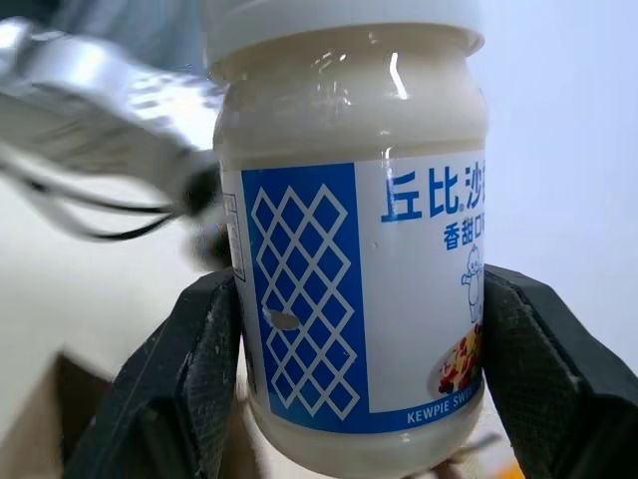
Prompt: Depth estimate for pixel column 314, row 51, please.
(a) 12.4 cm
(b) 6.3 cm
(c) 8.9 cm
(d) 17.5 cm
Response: (b)

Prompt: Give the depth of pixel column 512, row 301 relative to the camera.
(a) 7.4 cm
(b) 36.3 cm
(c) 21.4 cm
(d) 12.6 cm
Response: (a)

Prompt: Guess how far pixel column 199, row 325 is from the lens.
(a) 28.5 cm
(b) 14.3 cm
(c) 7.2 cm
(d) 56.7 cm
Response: (c)

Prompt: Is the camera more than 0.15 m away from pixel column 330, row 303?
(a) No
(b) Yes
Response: (a)

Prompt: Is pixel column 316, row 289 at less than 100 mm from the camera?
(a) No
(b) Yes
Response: (b)

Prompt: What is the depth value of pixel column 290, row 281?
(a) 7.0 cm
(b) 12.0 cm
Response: (a)

